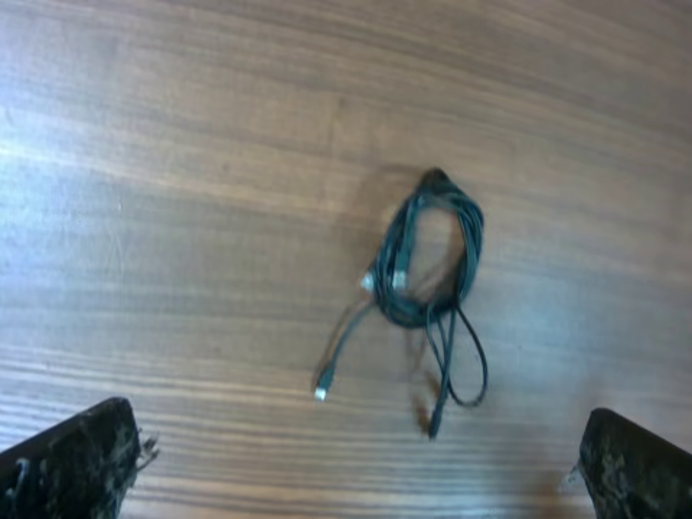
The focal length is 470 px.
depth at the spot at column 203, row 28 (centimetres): 35
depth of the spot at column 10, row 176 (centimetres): 32
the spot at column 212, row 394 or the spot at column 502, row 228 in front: spot at column 212, row 394
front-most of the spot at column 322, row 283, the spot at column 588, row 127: spot at column 322, row 283
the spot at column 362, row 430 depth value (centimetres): 39
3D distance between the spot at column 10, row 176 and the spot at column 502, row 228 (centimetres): 38
